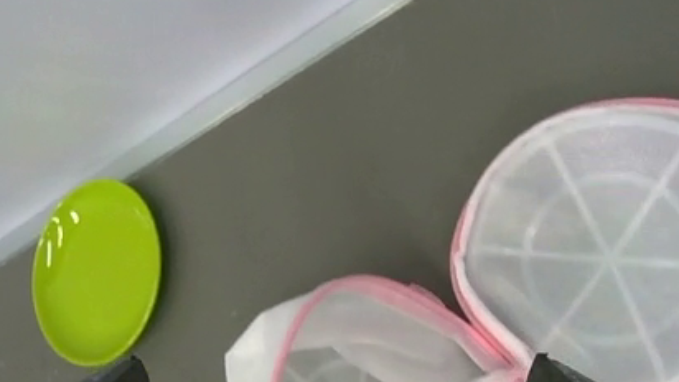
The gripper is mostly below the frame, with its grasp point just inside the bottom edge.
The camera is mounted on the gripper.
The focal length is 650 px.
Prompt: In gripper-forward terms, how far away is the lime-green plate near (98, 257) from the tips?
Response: That'd be 0.278 m.

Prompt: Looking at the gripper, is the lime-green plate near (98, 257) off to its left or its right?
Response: The lime-green plate near (98, 257)? left.

